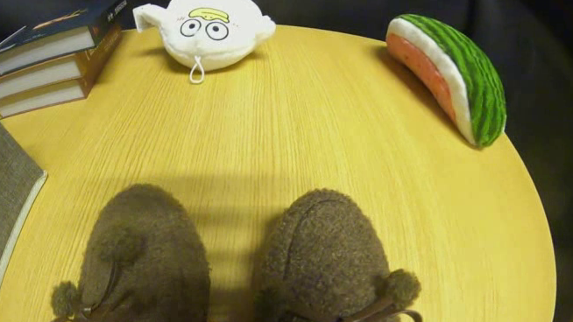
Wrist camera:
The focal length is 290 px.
Operator: Can you tell if pixel [126, 21] is closer to the camera than the white plush toy seen at [209, 28]?
Robot: no
Operator: Who's closer to the camera, pixel [27, 195] or the round wooden table seen at [289, 129]? Reply in plain English.
Robot: Looking at pixel [27, 195] and the round wooden table seen at [289, 129], what sits nearer the lens is pixel [27, 195].
Operator: What's the distance to pixel [328, 275] from the camera position? Reply in plain English.
Robot: The distance between the lens and pixel [328, 275] is 5.0 inches.
Operator: I wonder if pixel [313, 75] is further away from the camera than pixel [63, 38].
Robot: yes
Operator: How far back from the lens is pixel [425, 188]? Reply in plain English.
Robot: Relative to the camera, pixel [425, 188] sits at a depth of 10.6 inches.
Operator: What distance is there between the round wooden table seen at [289, 129] and the white plush toy seen at [209, 28]? Reply in plain English.
Robot: The distance from the round wooden table seen at [289, 129] to the white plush toy seen at [209, 28] is 7.3 inches.
Operator: Quick one: depth of pixel [386, 57]? Reply in plain English.
Robot: Pixel [386, 57] lies at roughly 20.8 inches from the camera.
Operator: Between pixel [63, 38] and pixel [27, 195], how far is it? Reply in plain English.
Robot: The distance separating pixel [27, 195] and pixel [63, 38] is roughly 9.0 inches.
